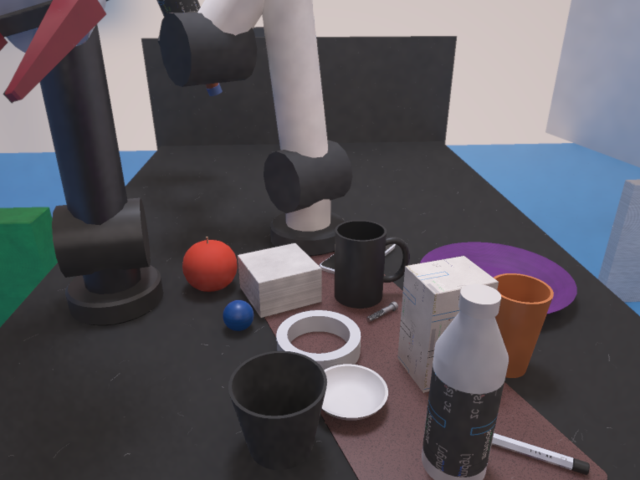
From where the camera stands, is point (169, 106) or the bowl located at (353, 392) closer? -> The nearer one is the bowl located at (353, 392).
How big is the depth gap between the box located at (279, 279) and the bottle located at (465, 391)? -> By about 271 mm.
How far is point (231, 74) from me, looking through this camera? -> 767 mm.
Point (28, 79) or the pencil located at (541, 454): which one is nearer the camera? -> Point (28, 79) is the nearer one.
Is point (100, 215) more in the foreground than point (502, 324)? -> nope
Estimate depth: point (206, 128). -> Depth: 1485 mm.
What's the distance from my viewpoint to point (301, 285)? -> Roughly 680 mm from the viewpoint.
